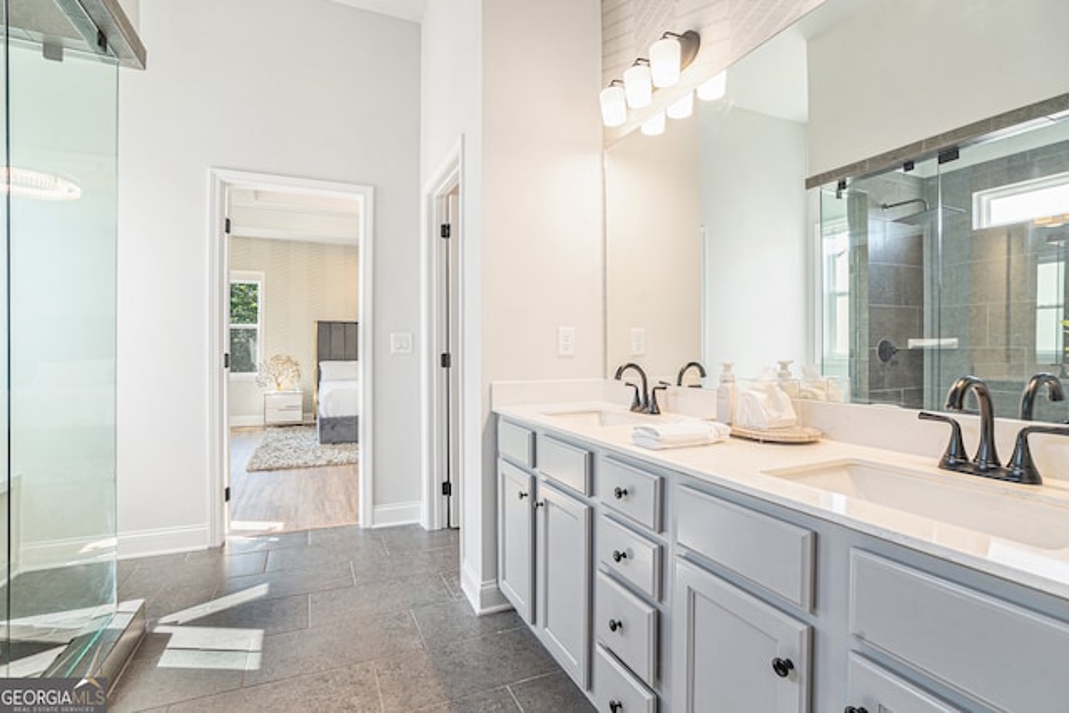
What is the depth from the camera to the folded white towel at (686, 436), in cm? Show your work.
Edges: (631, 438), (730, 429)
Actual size parallel to the image plane ≈ 27.6 cm
Size in pixels = √((730 - 631)² + (438 - 429)²) = 99 px
Focal length ≈ 520 px
Depth = focal length × actual size / size in pixels = 520 × 27.6 / 99 = 145.0 cm
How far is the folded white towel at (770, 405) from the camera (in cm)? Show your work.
Edges: (734, 416), (797, 416)
Actual size parallel to the image plane ≈ 19.0 cm
Size in pixels = 797 - 734 = 63 px
Depth = focal length × actual size / size in pixels = 520 × 19.0 / 63 = 156.8 cm
